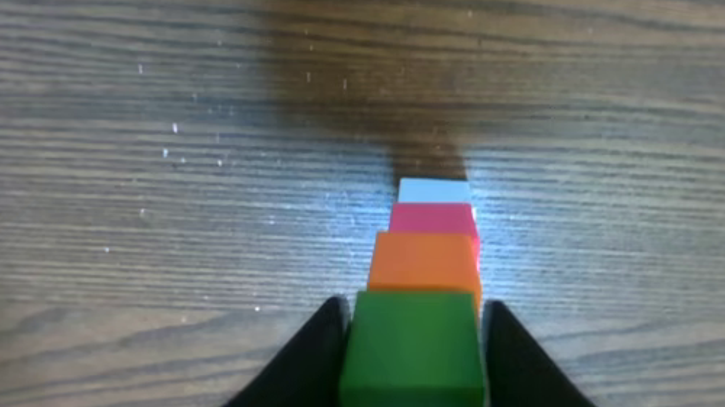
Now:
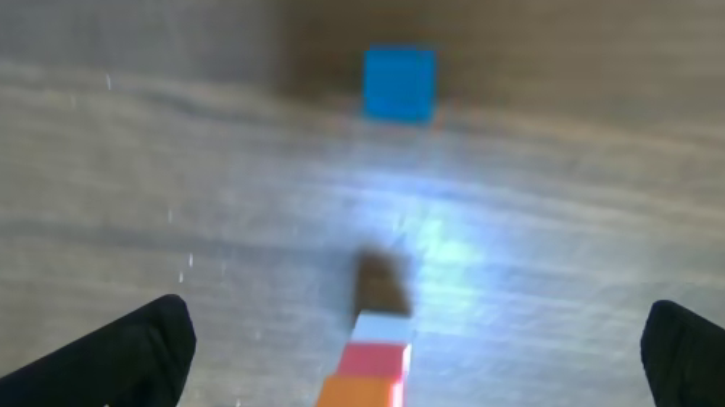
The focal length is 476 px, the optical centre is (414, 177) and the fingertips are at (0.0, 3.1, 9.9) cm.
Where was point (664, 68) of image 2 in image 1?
out of view
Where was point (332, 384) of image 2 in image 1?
[387, 244]
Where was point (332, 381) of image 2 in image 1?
[386, 241]
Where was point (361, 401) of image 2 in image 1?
[433, 259]
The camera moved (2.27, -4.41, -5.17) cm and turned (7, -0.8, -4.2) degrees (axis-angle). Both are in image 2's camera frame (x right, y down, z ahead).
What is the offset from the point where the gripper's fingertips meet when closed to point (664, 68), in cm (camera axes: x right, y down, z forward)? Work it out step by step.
Same point in image 1: out of view, so can't triangulate
Estimated depth ≈ 20.5 cm
Right of the camera = (x - centre x) · depth / focal length = (664 - 414) · 20.5 / 476 = 10.8 cm
Down from the camera = (y - centre y) · depth / focal length = (68 - 177) · 20.5 / 476 = -4.7 cm
From the fingertips = (right, down, depth) - fingertips = (10.8, -4.7, 20.5) - (0.0, 3.1, 9.9) = (10.8, -7.8, 10.6) cm
Between the fingers? no
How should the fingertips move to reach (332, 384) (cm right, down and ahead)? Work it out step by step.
Same point in image 1: (387, 244)
Lens distortion: small
With the camera's turn undone = (387, 244) rotated by (-7, 0.8, 4.2) degrees = (386, 303)
Shift in y = 303 - 384 = -81 px
Pixels from centre = 303 - 177 = 126 px
Depth = (focal length · move down - pixels from centre · move ahead) / shift = (476 · (-4.41) - 126 · (-5.17)) / (-81) = (-2099.16 - (-651.42)) / (-81) = -1447.74 / (-81) = 17.9 cm
Right of the camera = (x - centre x) · depth / focal length = (332 - 414) · 17.9 / 476 = -3.1 cm
Down from the camera = (y - centre y) · depth / focal length = (384 - 177) · 17.9 / 476 = 7.8 cm
From the fingertips = (right, down, depth) - fingertips = (-3.1, 7.8, 17.9) - (0.0, 3.1, 9.9) = (-3.1, 4.7, 8.0) cm
Between the fingers? no
